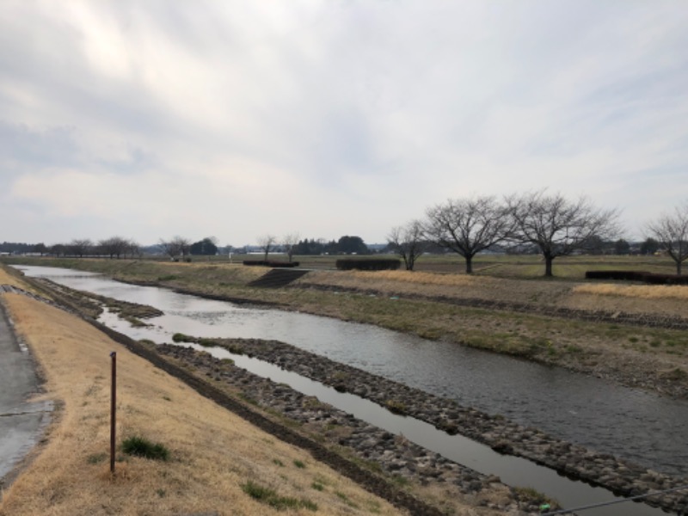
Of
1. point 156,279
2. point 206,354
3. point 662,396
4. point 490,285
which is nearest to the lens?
point 662,396

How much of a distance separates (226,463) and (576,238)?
43132 mm

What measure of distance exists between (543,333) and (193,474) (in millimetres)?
22133

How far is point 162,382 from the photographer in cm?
1391

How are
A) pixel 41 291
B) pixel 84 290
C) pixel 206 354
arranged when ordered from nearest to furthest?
pixel 206 354, pixel 41 291, pixel 84 290

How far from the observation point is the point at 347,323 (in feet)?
107

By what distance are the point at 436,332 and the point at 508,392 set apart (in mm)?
11196

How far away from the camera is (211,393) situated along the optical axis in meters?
14.8

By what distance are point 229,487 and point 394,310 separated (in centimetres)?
2930

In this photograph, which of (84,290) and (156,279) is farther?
(156,279)

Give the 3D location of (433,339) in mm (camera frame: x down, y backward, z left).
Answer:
(4943, -26266, -5466)

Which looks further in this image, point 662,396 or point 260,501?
point 662,396

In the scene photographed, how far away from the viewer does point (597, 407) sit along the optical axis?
14.5 meters

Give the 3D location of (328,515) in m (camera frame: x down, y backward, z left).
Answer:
(3.69, -6.18, 0.22)

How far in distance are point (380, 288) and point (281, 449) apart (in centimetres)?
3374

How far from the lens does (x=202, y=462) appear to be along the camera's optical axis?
22.1 ft

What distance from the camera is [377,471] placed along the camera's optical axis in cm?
992

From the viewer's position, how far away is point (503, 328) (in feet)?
85.1

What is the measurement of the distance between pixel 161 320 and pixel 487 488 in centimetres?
3031

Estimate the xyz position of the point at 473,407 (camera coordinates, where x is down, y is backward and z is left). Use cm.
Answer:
(504, -1458, -437)

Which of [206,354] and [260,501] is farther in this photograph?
[206,354]

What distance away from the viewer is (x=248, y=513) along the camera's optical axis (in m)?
5.52

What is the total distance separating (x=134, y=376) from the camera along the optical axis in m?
13.1
